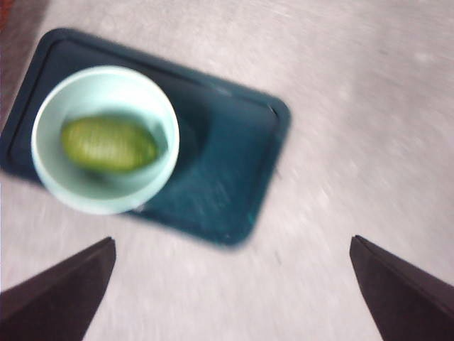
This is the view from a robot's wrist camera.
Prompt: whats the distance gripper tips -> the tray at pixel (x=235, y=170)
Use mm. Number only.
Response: 194

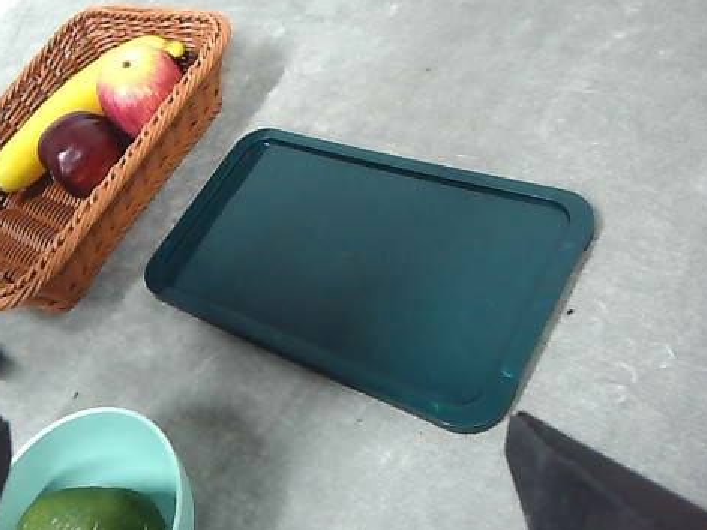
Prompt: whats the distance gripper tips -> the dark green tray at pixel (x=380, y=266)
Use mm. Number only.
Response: 310

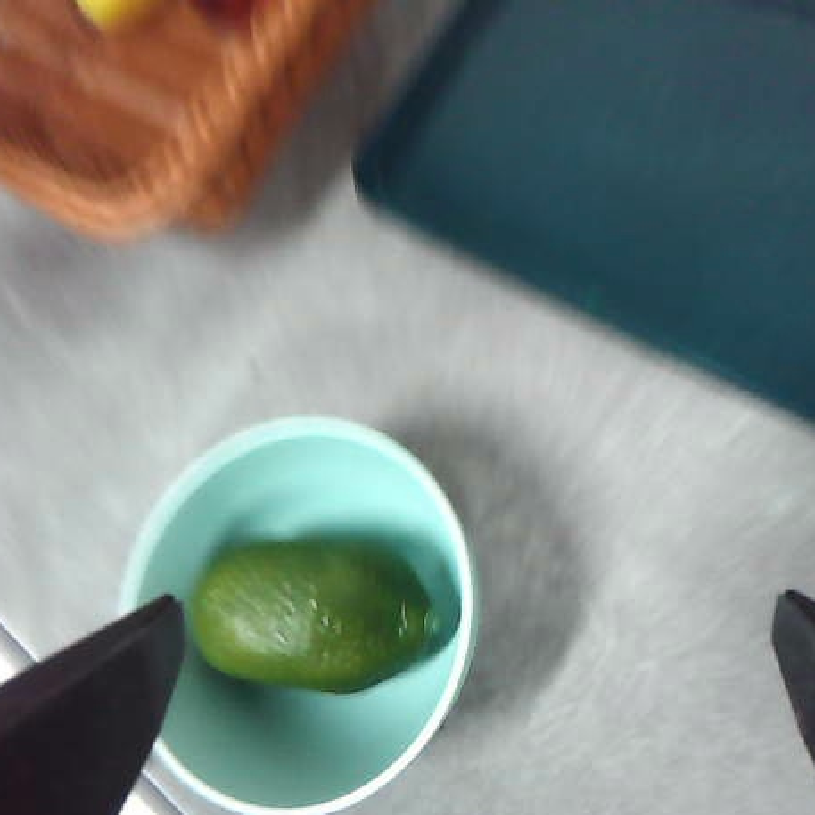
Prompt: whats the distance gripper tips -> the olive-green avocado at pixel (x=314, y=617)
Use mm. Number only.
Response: 139

